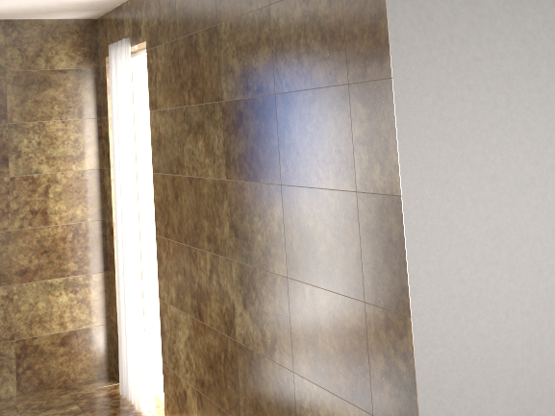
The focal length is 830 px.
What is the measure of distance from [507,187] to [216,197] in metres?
1.64

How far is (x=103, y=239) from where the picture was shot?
605 cm

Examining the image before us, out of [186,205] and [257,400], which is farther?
[186,205]

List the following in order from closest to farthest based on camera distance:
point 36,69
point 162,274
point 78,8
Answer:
1. point 162,274
2. point 78,8
3. point 36,69

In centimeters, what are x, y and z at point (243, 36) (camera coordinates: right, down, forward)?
(-15, -73, 351)

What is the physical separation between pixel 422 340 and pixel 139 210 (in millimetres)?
3577

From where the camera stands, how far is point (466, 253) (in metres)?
2.66

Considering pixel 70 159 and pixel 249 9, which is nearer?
pixel 249 9

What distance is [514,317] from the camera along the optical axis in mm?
2747

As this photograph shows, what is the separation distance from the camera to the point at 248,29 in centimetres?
346

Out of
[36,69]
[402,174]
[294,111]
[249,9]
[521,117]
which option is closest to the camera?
[402,174]

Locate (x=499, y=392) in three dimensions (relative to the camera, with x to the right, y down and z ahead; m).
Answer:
(0.69, 0.56, 2.74)

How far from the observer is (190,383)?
180 inches

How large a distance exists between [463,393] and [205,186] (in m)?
1.83

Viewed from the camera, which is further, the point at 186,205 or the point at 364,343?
the point at 186,205

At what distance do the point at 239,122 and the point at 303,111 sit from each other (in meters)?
0.64

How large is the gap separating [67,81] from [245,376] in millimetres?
2886

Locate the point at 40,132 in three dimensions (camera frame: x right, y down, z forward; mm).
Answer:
(-1629, -527, 5804)

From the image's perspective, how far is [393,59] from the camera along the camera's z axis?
2.51 m

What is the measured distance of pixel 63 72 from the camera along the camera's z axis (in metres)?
5.83

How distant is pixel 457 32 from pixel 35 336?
13.8 ft

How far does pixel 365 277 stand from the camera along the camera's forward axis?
280 cm

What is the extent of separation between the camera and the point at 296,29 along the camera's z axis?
3053 millimetres
